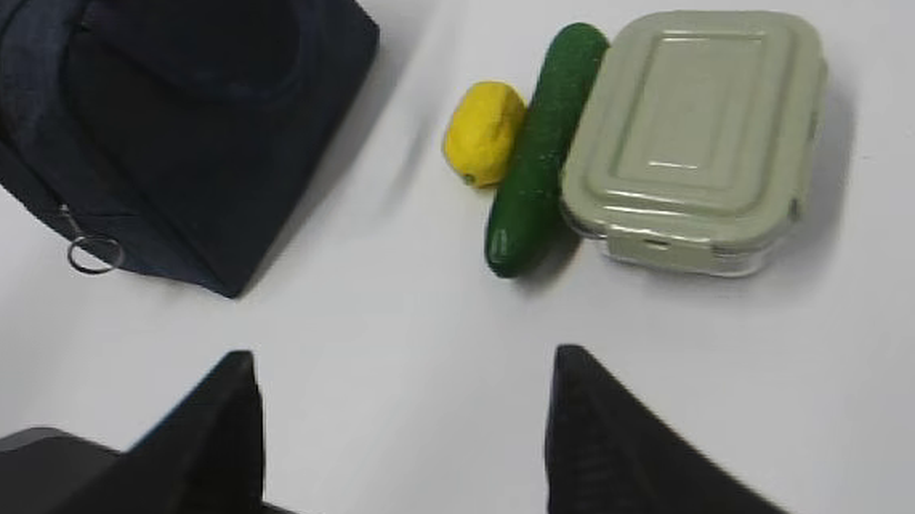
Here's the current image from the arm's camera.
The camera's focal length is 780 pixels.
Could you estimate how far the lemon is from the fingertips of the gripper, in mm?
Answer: 335
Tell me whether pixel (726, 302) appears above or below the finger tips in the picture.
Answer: above
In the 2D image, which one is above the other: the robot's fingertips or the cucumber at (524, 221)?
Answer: the cucumber at (524, 221)
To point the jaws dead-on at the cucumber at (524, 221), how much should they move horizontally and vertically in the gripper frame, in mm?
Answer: right by 68, then down by 83
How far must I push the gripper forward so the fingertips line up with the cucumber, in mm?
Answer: 261
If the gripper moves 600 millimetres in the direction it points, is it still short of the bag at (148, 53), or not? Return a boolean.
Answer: false
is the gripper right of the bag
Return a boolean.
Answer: true
